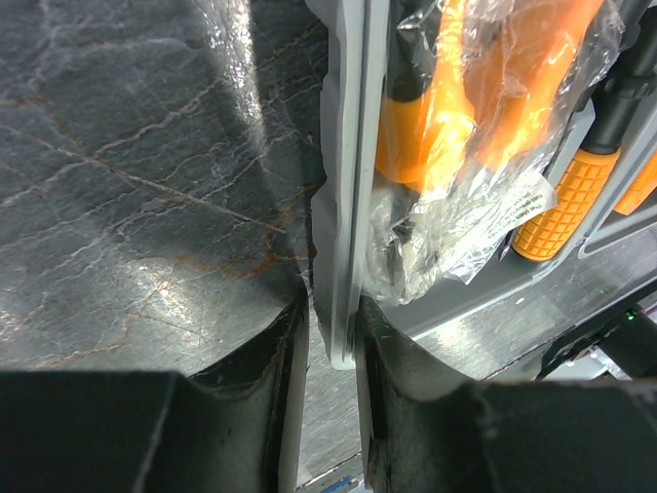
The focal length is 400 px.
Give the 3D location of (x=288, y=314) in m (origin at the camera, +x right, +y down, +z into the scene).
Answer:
(-0.013, 0.019, 0.116)

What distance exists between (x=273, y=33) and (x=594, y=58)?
78mm

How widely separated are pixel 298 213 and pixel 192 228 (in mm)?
30

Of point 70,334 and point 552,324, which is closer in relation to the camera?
point 70,334

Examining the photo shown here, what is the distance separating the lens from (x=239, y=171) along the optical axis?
3.87 inches

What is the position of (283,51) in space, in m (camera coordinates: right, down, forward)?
(-0.011, -0.041, 0.083)

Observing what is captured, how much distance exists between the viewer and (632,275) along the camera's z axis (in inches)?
15.60

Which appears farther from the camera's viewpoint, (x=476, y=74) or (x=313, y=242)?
(x=313, y=242)

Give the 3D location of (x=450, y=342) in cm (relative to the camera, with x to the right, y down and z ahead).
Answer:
(7.6, 6.3, 26.6)

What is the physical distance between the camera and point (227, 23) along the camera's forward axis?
0.244ft

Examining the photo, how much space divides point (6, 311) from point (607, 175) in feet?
0.587

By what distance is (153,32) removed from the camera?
0.070m

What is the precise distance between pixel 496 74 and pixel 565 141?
1.77 inches

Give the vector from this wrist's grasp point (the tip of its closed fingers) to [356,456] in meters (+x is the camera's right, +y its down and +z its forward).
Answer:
(0.022, 0.171, 0.217)

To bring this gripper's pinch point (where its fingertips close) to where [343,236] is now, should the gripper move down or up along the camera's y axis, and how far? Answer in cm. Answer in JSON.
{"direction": "up", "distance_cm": 2.2}

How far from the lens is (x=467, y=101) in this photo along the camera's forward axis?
0.088 metres

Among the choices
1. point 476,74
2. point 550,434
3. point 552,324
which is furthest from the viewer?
point 552,324

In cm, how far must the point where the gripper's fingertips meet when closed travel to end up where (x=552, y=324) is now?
31.0

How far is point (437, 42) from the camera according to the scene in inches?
3.05

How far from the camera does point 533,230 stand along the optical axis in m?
0.155

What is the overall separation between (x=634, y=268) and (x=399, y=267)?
0.370 metres

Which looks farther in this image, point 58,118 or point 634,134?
point 634,134

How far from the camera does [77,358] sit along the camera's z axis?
11.6 cm

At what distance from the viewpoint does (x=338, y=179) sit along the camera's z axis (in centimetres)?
9.0

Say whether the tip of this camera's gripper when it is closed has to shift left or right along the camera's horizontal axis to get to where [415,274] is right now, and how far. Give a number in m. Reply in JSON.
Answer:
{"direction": "right", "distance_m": 0.027}

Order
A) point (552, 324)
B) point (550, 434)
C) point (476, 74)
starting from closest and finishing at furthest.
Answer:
point (550, 434) < point (476, 74) < point (552, 324)
